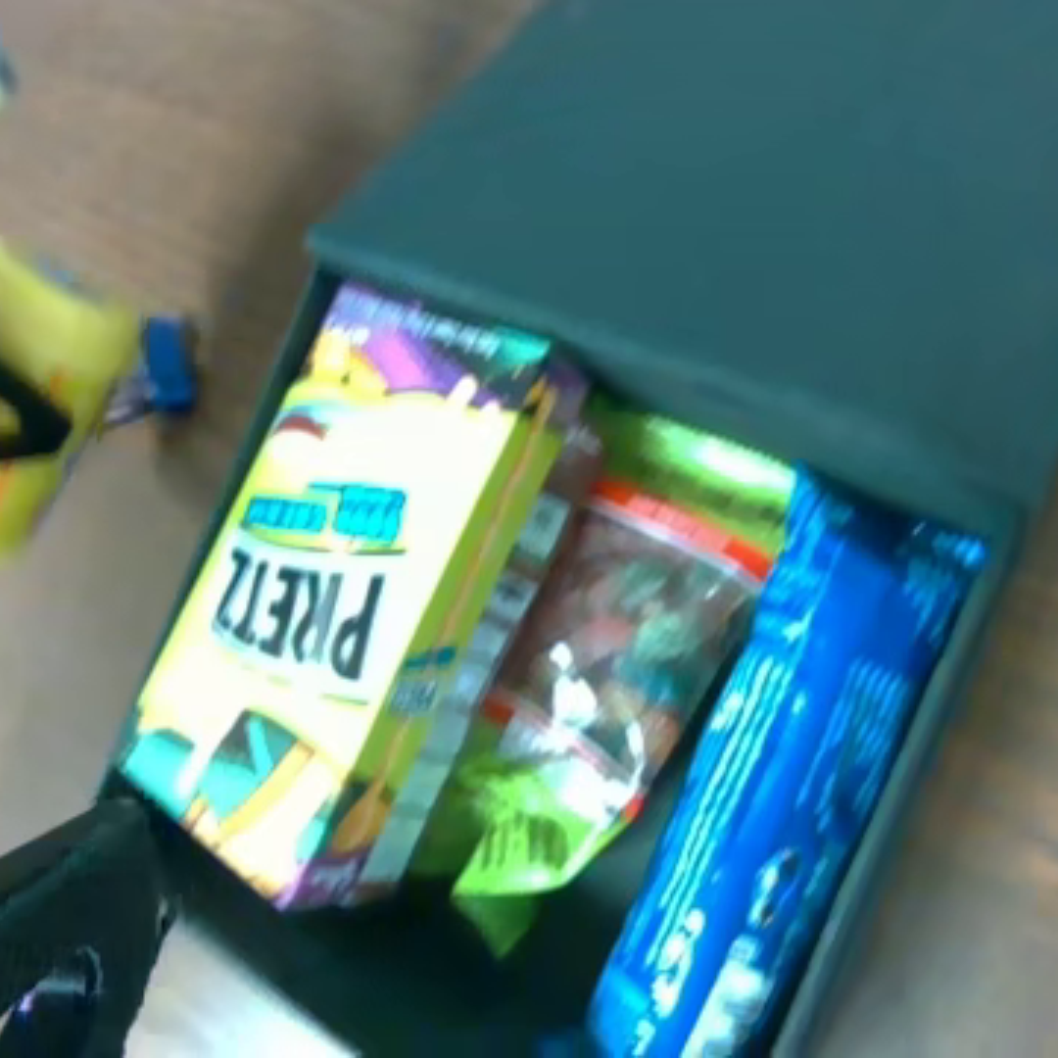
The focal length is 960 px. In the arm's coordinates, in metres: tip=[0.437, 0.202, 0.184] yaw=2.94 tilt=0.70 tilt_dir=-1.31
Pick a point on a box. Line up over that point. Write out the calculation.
Box: pixel (806, 204)
Spot straight below the gripper: (828, 775)
Gap right in the picture: about 0.003 m
Gap up in the picture: about 0.142 m
Picture right, in the arm's axes = (cos(yaw), sin(yaw)) = (cos(2.94), sin(2.94)) = (-0.980, 0.200)
Picture up, in the arm's axes = (-sin(yaw), cos(yaw)) = (-0.200, -0.980)
Move = gap right * picture right + gap up * picture up = 0.003 * (-0.980, 0.200) + 0.142 * (-0.200, -0.980) = (-0.031, -0.139) m
Goal = tip + move = (0.437, 0.202) + (-0.031, -0.139) = (0.406, 0.063) m
Length of the move = sqrt((-0.031)^2 + (-0.139)^2) = 0.142 m
Lined up already (within 0.02 m)? 0.142 >= 0.02, so no
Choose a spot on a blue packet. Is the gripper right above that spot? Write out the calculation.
Blue packet: pixel (871, 577)
Spot straight below the gripper: (828, 775)
Gap right in the picture: about 0.013 m
Gap up in the picture: about 0.048 m
Picture right, in the arm's axes = (cos(yaw), sin(yaw)) = (cos(2.94), sin(2.94)) = (-0.980, 0.200)
Picture up, in the arm's axes = (-sin(yaw), cos(yaw)) = (-0.200, -0.980)
Move = gap right * picture right + gap up * picture up = 0.013 * (-0.980, 0.200) + 0.048 * (-0.200, -0.980) = (-0.022, -0.044) m
Goal = tip + move = (0.437, 0.202) + (-0.022, -0.044) = (0.415, 0.158) m
Length of the move = sqrt((-0.022)^2 + (-0.044)^2) = 0.049 m
Lined up (within 0.02 m)? 0.049 >= 0.02, so no
